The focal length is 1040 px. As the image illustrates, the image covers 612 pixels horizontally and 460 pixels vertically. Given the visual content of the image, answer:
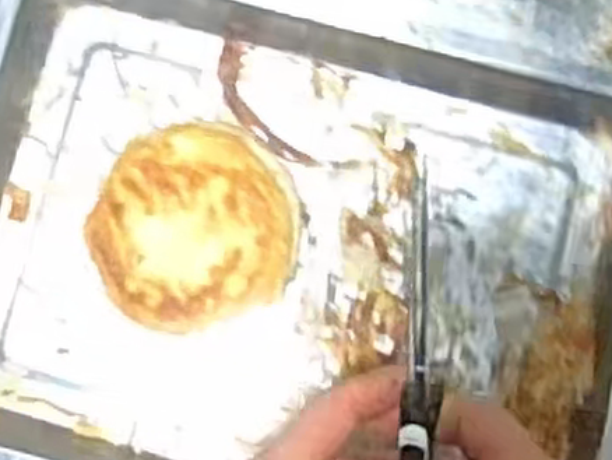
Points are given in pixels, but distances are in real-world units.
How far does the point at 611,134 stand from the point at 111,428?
1.104 feet

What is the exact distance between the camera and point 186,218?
1.885 ft

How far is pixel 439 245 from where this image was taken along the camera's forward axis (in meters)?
0.613

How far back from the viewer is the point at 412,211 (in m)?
0.618

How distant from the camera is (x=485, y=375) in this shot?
60.5 cm

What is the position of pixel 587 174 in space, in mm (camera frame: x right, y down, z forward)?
(164, -33, 614)

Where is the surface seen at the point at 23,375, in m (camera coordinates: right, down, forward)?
(-0.164, 0.084, 0.604)

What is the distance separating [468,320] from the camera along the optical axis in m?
0.607

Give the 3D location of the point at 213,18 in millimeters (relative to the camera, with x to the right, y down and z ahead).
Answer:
(-56, -127, 621)

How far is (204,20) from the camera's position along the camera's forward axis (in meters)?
0.622

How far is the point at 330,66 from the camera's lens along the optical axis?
2.042 ft

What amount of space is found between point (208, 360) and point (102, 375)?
0.204 feet

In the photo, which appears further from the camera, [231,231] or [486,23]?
[486,23]

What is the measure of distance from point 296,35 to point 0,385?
26.8 centimetres

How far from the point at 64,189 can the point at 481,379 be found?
267 millimetres

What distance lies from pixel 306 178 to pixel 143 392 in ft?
0.513

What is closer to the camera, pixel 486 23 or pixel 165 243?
pixel 165 243

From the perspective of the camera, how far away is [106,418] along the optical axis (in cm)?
60.4

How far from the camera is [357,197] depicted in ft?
2.012

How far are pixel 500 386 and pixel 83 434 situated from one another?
23.9 cm
